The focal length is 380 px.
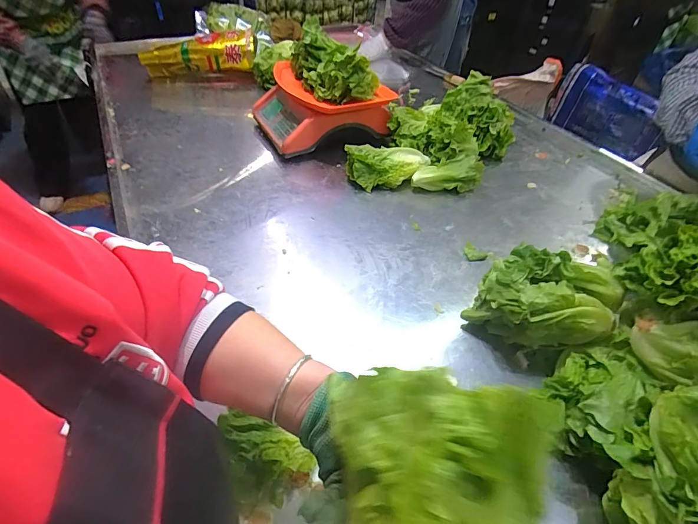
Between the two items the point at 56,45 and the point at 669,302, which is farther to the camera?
the point at 56,45

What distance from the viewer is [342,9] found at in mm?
2242

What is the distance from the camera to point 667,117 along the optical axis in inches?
30.58

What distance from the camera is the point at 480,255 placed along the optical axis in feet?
2.279

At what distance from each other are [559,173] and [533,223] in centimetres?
24.0

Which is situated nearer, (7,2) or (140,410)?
(140,410)

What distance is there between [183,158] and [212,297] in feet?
2.133

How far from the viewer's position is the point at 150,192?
2.553 ft

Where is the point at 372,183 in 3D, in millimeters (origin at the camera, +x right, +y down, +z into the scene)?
(50, -170, 825)

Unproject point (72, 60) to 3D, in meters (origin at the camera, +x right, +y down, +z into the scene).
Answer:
(-1.193, -0.868, 1.651)

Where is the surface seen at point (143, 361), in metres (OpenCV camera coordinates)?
(-0.118, 0.057, 0.220)

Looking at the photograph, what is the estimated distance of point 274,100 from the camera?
3.150 feet

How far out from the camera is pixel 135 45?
139.4cm

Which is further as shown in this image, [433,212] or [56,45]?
[56,45]

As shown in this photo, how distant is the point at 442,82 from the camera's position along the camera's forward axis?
4.645 ft

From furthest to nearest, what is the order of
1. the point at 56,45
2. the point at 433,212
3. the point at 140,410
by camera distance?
1. the point at 56,45
2. the point at 433,212
3. the point at 140,410

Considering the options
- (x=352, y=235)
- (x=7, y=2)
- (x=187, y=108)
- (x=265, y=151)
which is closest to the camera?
(x=352, y=235)

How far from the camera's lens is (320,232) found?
72.1 centimetres

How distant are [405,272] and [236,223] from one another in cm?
32.7

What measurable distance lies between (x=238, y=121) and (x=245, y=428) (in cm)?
88.7

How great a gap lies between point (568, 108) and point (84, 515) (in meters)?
2.202

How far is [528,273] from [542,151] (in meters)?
0.643

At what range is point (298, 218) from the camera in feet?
2.450
